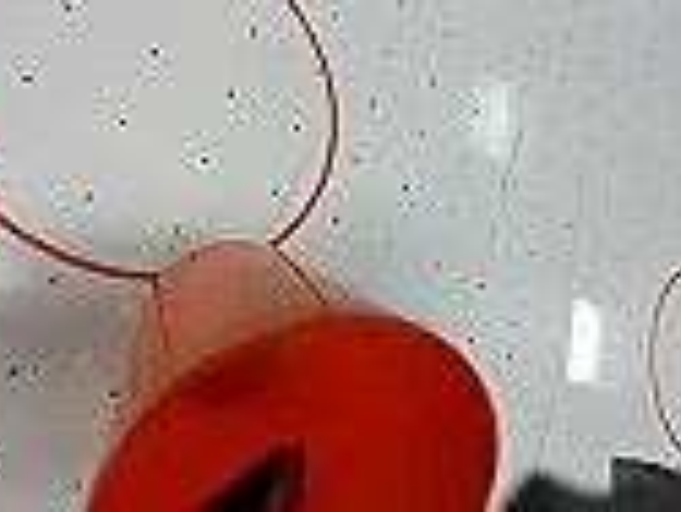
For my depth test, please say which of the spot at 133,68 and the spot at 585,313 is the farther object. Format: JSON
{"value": "spot at 585,313"}
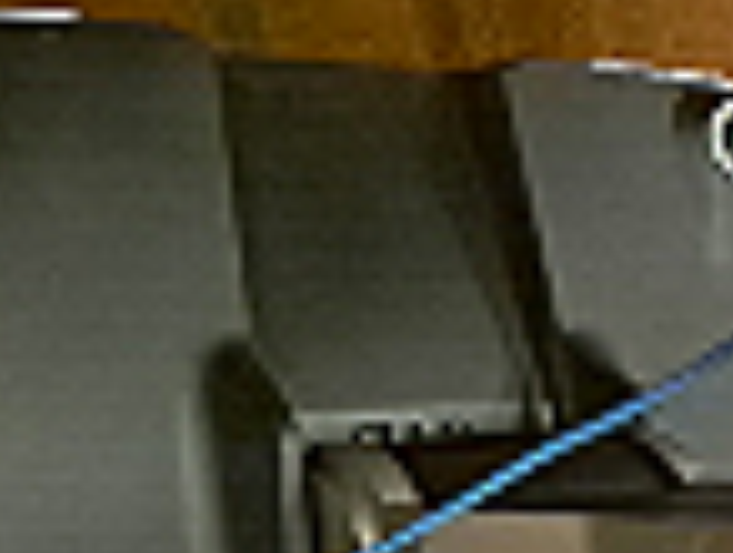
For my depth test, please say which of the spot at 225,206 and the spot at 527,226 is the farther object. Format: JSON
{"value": "spot at 527,226"}
